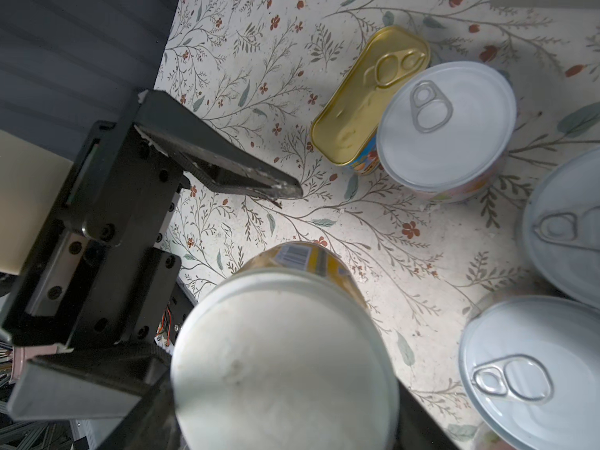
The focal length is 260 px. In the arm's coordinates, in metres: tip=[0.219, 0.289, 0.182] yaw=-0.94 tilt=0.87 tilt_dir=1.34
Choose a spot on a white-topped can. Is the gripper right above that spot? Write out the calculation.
White-topped can: pixel (449, 116)
Going straight down, the gripper lands at: (276, 380)
Gap right in the image ~ 0.055 m
Gap up in the image ~ 0.122 m
Image right, in the arm's axes = (cos(yaw), sin(yaw)) = (cos(-0.94), sin(-0.94)) = (0.590, -0.808)
Image up, in the arm's axes = (-sin(yaw), cos(yaw)) = (0.808, 0.590)
Move = gap right * image right + gap up * image up = 0.055 * (0.590, -0.808) + 0.122 * (0.808, 0.590) = (0.131, 0.028) m
Goal = tip + move = (0.219, 0.289) + (0.131, 0.028) = (0.350, 0.317) m
Distance to move = sqrt(0.131**2 + 0.028**2) = 0.134 m
Lined up (within 0.02 m)? 0.134 >= 0.02, so no
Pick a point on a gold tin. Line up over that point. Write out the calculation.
Gold tin: pixel (394, 56)
Going straight down, the gripper lands at: (276, 380)
Gap right in the image ~ 0.024 m
Gap up in the image ~ 0.184 m
Image right, in the arm's axes = (cos(yaw), sin(yaw)) = (cos(-0.94), sin(-0.94)) = (0.590, -0.808)
Image up, in the arm's axes = (-sin(yaw), cos(yaw)) = (0.808, 0.590)
Move = gap right * image right + gap up * image up = 0.024 * (0.590, -0.808) + 0.184 * (0.808, 0.590) = (0.163, 0.089) m
Goal = tip + move = (0.219, 0.289) + (0.163, 0.089) = (0.382, 0.378) m
Distance to move = sqrt(0.163**2 + 0.089**2) = 0.186 m
Already lined up (within 0.02 m)? 0.186 >= 0.02, so no
